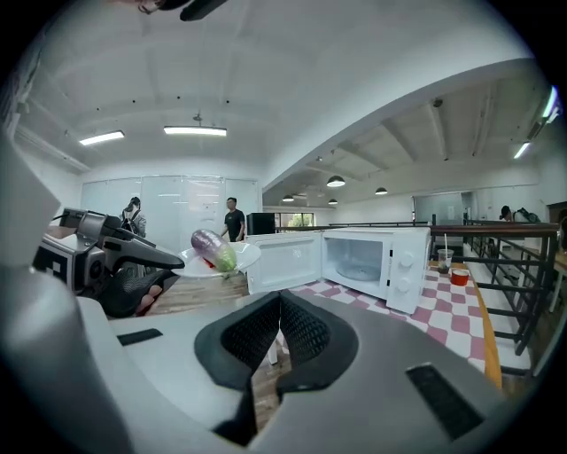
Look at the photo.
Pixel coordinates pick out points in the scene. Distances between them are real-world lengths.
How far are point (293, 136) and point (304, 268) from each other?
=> ~8.1 feet.
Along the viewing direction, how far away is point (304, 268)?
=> ~1.9 feet.
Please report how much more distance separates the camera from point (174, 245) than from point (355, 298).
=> ~7.9 feet.
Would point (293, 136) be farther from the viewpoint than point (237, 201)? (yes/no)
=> No.
